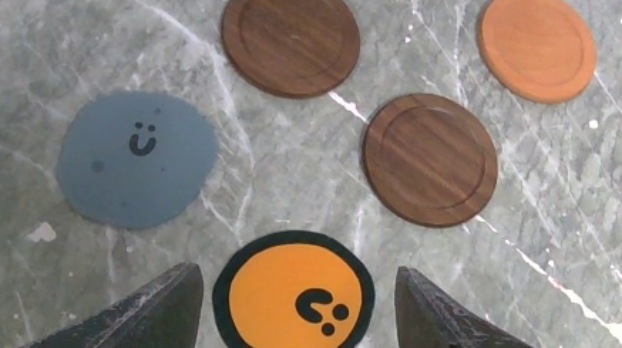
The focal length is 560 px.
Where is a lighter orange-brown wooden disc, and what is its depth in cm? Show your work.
Location: (537, 44)
Edges: (481, 18), (592, 73)
Apparent size = √((592 - 481)² + (73 - 18)²) = 124 px
Real size ≈ 9.0 cm
Distance = focal length · real size / apparent size = 560 · 9.0 / 124 = 40.6 cm
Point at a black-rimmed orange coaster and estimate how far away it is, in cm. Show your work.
Location: (293, 296)
Edges: (225, 267), (364, 336)
Apparent size = √((364 - 225)² + (336 - 267)²) = 155 px
Real size ≈ 8.8 cm
Distance = focal length · real size / apparent size = 560 · 8.8 / 155 = 31.8 cm
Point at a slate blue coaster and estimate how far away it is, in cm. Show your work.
Location: (138, 151)
Edges: (65, 140), (205, 177)
Apparent size = √((205 - 65)² + (177 - 140)²) = 145 px
Real size ≈ 8.2 cm
Distance = focal length · real size / apparent size = 560 · 8.2 / 145 = 31.7 cm
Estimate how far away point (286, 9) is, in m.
0.362
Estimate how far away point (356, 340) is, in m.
0.317
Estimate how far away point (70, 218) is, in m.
0.306
